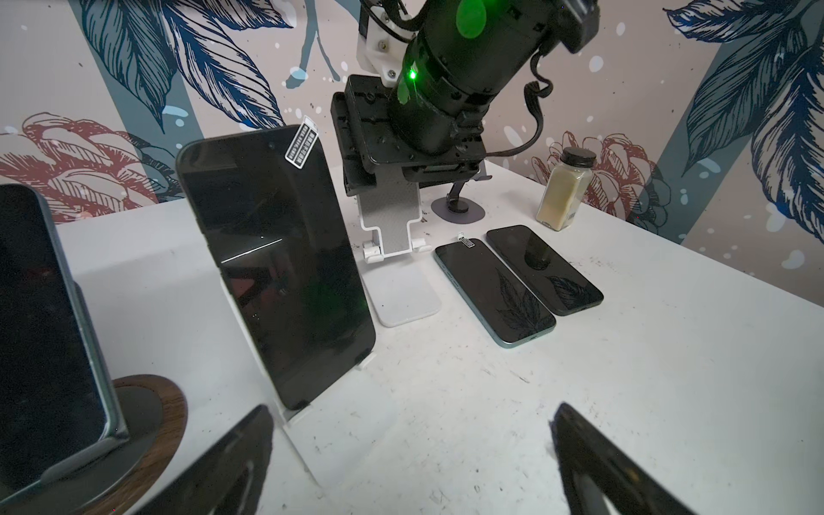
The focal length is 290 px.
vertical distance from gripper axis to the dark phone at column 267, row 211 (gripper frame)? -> up: 1.5 inches
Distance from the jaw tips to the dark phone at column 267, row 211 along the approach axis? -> 3.3 inches
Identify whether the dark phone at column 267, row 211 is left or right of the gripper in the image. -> left
